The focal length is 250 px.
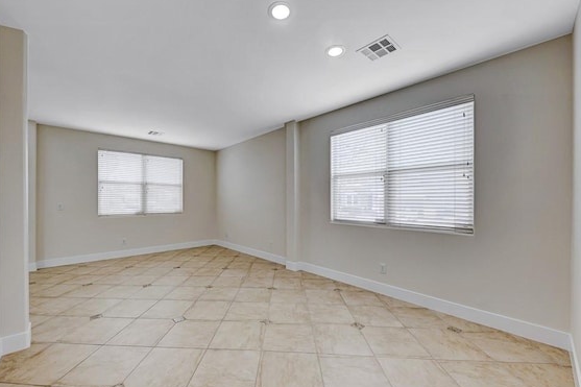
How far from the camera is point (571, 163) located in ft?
7.13

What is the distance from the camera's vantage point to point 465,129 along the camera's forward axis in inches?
106

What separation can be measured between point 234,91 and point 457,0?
219 centimetres

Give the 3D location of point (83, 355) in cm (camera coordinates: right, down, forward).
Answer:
(-163, 127, 185)

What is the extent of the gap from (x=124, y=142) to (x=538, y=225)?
644 centimetres

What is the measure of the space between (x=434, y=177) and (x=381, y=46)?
1476mm

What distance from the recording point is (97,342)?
2020 millimetres

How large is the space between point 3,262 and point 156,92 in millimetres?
2218

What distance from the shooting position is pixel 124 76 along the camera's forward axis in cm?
261

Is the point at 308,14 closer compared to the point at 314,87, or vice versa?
the point at 308,14

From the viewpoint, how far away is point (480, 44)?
231cm

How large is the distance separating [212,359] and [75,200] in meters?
4.50

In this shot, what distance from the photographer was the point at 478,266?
2.59 m

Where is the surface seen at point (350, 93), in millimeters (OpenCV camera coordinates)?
(733, -1238, 3242)

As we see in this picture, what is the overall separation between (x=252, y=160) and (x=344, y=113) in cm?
241

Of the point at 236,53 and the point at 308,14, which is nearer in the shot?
the point at 308,14

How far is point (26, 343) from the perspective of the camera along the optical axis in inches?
74.3

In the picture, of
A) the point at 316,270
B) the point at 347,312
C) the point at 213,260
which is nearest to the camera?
the point at 347,312

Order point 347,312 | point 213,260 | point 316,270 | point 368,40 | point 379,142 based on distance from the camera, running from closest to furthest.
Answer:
point 368,40 → point 347,312 → point 379,142 → point 316,270 → point 213,260

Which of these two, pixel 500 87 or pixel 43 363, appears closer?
pixel 43 363

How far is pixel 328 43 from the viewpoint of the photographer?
7.22 feet

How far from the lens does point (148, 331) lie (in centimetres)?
223

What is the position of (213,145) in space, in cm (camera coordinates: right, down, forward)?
(-189, -115, 603)
